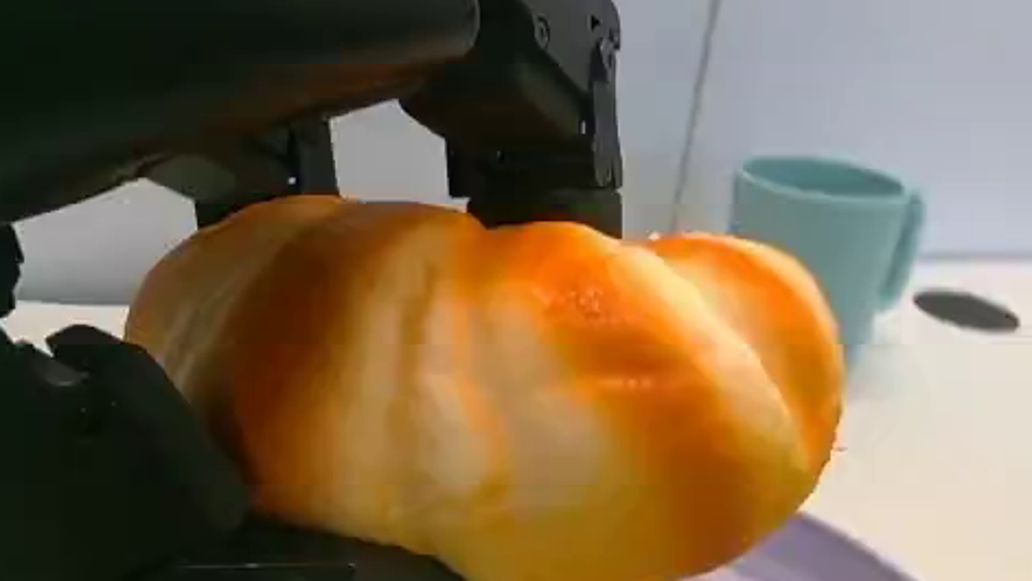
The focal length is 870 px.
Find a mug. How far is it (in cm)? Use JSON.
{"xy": [842, 218], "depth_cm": 35.5}
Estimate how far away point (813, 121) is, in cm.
48.5
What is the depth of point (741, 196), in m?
0.38
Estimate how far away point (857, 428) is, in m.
0.38
